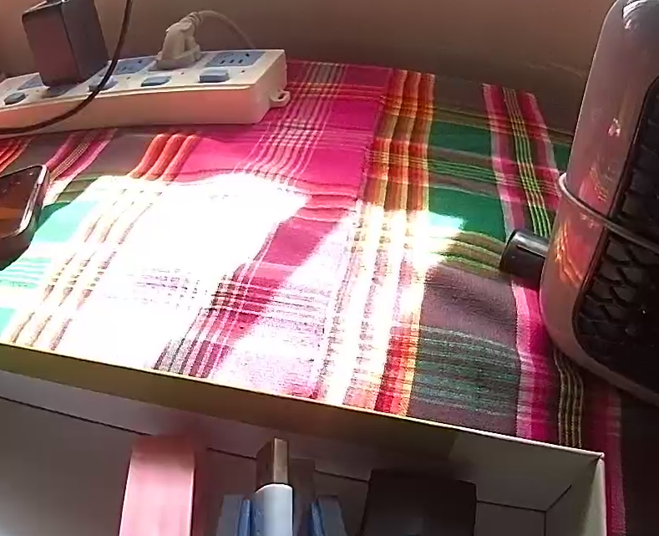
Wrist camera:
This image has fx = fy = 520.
Depth reading at point (573,212)?

14.2 cm.

Work out how far point (373,268) is from point (487,336).

5.3 cm.

Which is closer to where the photo was taken from, point (489,95) or point (373,268)?

Point (373,268).

Guess how far point (595,202) is from the lens.

13.1 cm.

So how far away from us is point (487,336) in this picture?

17.8 cm.

Estimate the distance between the camera and point (21,517).

12.2 cm.

